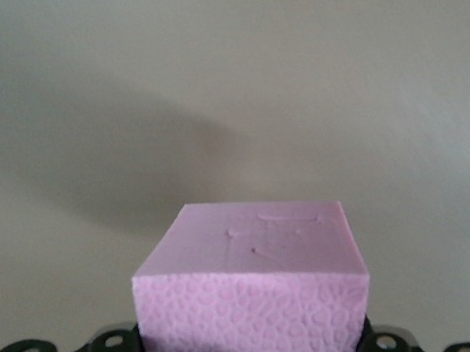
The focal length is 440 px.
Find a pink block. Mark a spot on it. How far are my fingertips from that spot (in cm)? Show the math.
Where the fingertips would meet: at (259, 317), depth ~ 16.4 cm
Pink block: at (250, 291), depth ~ 11.6 cm
Ahead = object depth - fingertip depth = 11.6 - 16.4 = -4.8 cm
Right of the fingertips ~ 0.1 cm
Down from the fingertips ~ -2.5 cm
Total distance = sqrt(ahead**2 + right**2 + down**2) = sqrt((-4.8)**2 + 0.1**2 + (-2.5)**2) = 5.4 cm
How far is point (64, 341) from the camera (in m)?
0.266
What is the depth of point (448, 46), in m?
0.247
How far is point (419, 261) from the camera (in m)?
0.275
